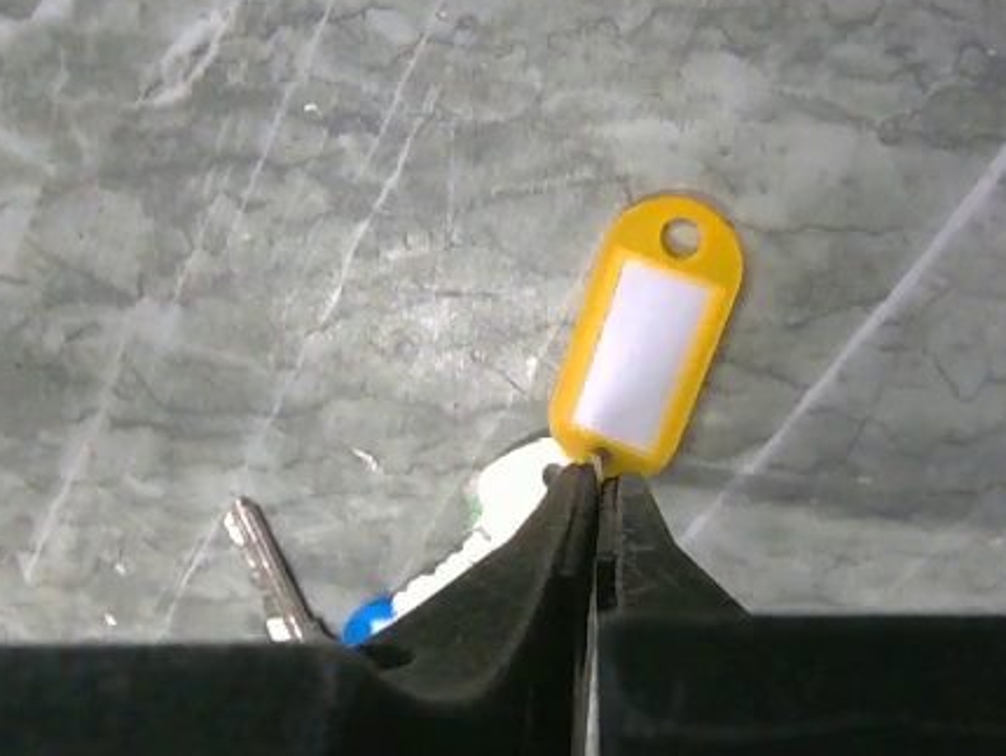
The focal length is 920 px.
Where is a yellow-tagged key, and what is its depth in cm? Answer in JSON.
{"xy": [665, 277], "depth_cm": 14.2}
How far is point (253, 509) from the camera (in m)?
0.174
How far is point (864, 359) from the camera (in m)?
0.146
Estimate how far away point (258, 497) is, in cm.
17.3
